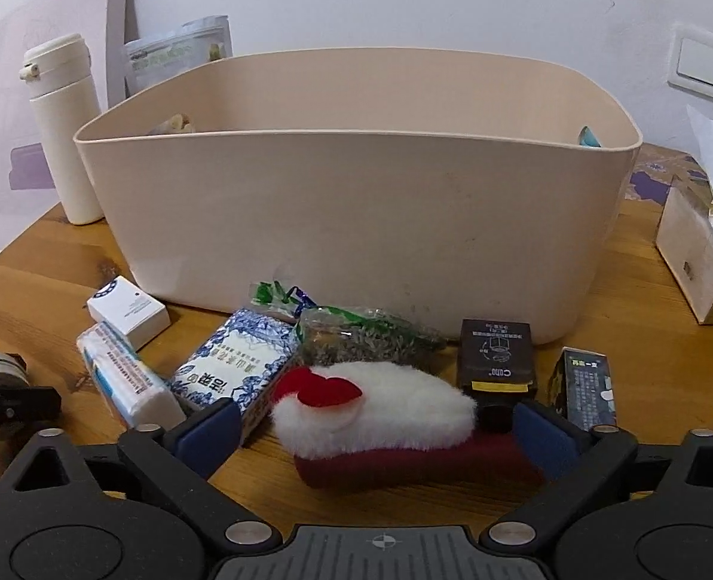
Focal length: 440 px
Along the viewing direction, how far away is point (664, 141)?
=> Estimated at 47.4 cm.
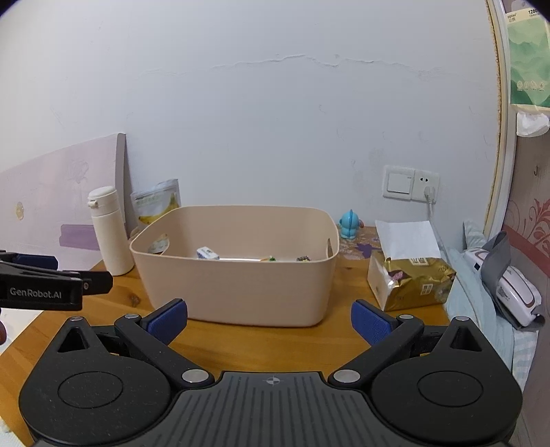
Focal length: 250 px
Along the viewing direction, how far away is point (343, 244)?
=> Estimated at 59.3 cm.
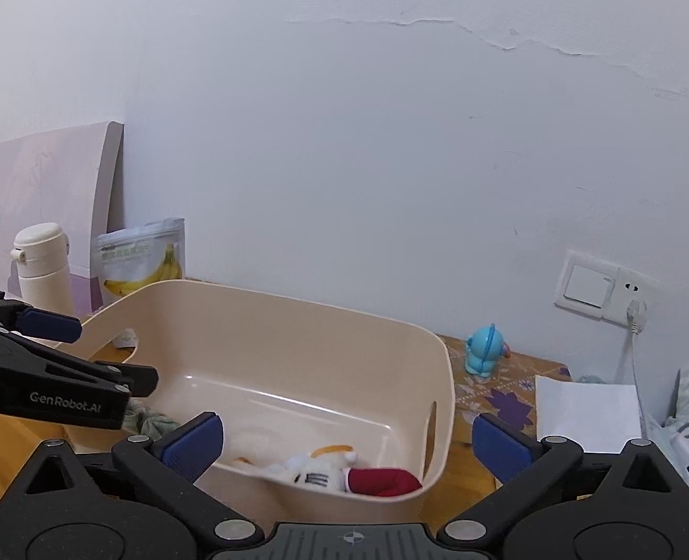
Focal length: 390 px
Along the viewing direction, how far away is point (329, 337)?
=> Estimated at 36.8 cm.
